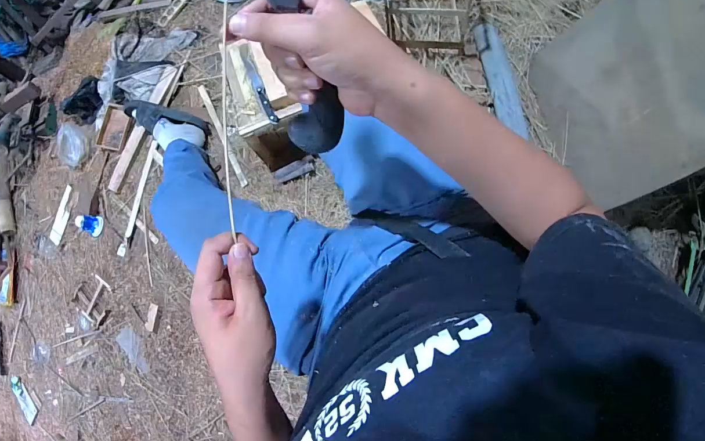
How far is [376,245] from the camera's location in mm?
436

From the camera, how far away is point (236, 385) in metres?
0.257

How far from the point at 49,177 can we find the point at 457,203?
1450 millimetres

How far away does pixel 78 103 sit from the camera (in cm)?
95.5

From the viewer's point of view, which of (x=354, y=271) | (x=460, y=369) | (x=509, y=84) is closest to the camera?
(x=460, y=369)

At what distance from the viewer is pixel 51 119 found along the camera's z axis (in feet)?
3.131

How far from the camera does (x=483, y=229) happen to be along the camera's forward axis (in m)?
0.405

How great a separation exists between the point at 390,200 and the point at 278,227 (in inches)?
7.21

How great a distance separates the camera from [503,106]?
0.859m

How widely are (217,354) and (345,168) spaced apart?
0.353 metres

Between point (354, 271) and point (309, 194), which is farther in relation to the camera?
point (309, 194)

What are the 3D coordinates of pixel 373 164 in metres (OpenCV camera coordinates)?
(0.030, -0.077, 0.490)

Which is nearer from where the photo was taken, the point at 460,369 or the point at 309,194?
the point at 460,369

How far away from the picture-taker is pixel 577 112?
770mm

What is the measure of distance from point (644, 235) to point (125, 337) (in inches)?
64.51

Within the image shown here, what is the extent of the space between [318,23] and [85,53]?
1464 mm

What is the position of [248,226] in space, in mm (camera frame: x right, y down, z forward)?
(-162, 10, 544)

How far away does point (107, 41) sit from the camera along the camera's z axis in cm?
106.3

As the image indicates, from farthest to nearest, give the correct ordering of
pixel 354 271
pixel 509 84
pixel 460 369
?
pixel 509 84, pixel 354 271, pixel 460 369

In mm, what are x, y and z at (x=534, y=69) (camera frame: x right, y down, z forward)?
(539, -429, 873)

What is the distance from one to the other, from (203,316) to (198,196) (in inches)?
15.93

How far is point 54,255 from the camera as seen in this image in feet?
3.202

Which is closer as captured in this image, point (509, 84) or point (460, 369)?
point (460, 369)
